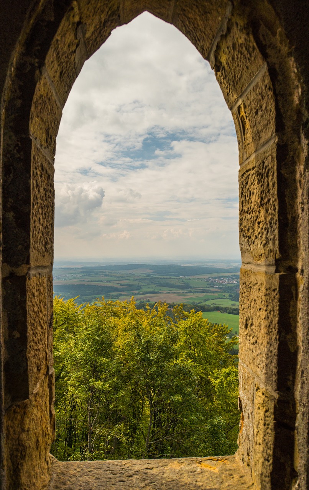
**Camera-to-stone block at (259, 208) range? Reply in plain English.**
1215 millimetres.

**Guess how far the point at (27, 335) is from the lens. Reply in plain English.**
Somewhere near 1144 millimetres.

**What's the z-distance of the point at (72, 2) from the camera? Reply in plain English.**
Estimated at 1173 millimetres.

**Is the point at (298, 244) at less than 700 millimetres from the camera? Yes or no?**
No

**How much is the distance from the point at (298, 244) to the stone block at (259, 208)? Reply in plain English.**
roughly 194 millimetres

**Guess how far the point at (281, 97) is from the lens. Reply in plain English.**
Estimated at 1161 millimetres.

